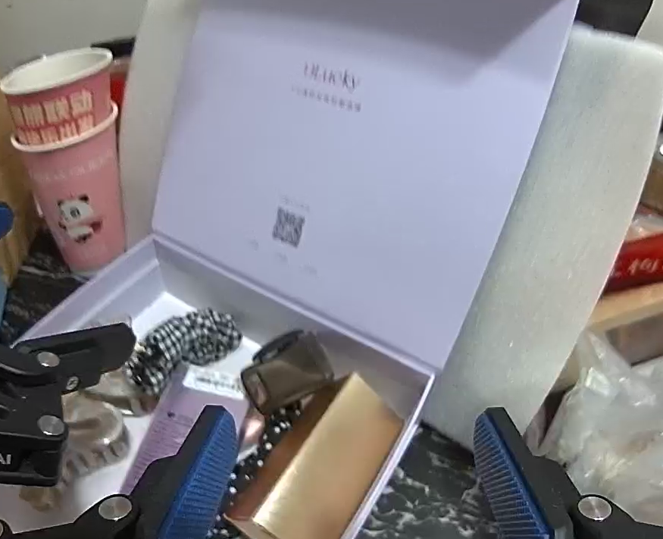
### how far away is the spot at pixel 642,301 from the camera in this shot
about 8.2 inches

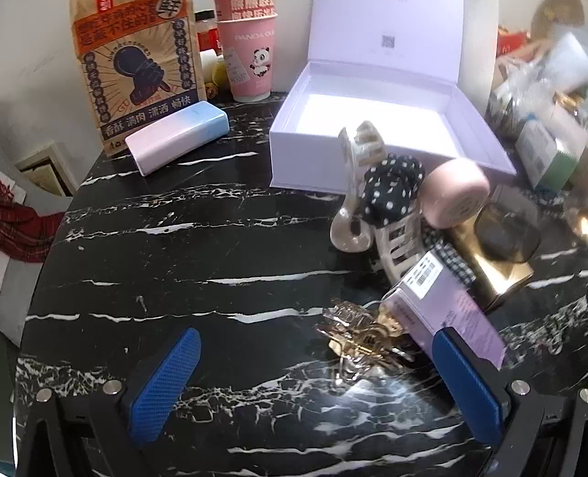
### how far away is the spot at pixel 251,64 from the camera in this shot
about 13.1 inches

